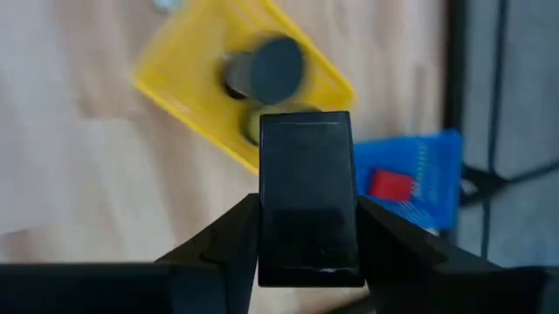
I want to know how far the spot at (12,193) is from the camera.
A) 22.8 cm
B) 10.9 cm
A)
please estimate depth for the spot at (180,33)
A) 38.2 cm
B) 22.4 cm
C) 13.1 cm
B)
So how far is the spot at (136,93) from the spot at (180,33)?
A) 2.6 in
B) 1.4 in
A)
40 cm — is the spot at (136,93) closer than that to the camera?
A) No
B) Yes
B)
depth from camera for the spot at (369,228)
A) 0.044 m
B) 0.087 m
B)
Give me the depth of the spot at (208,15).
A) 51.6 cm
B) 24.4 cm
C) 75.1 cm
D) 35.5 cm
B)
